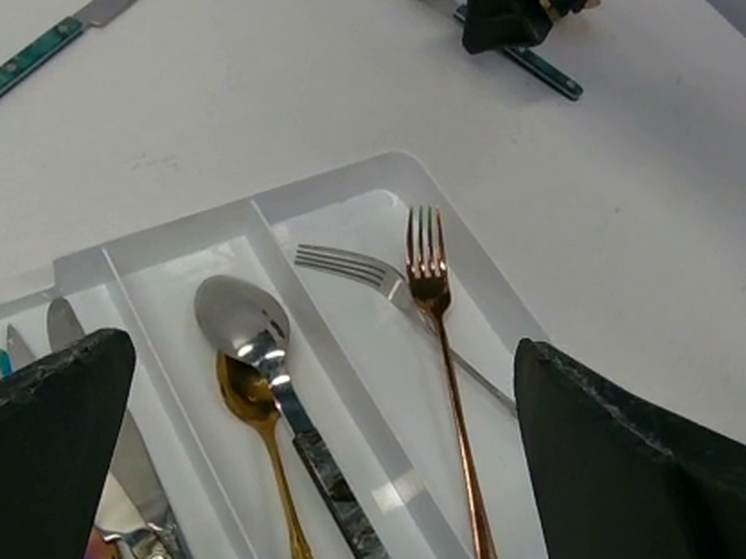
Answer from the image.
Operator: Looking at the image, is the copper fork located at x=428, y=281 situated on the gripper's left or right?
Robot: right
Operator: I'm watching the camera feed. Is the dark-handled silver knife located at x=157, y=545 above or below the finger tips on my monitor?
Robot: below
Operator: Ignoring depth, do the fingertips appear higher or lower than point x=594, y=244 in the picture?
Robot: lower
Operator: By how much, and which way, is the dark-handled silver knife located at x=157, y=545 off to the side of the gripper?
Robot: 73 millimeters left
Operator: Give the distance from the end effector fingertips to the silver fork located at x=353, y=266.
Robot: about 250 millimeters
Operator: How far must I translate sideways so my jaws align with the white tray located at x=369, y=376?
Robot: 17 millimeters right
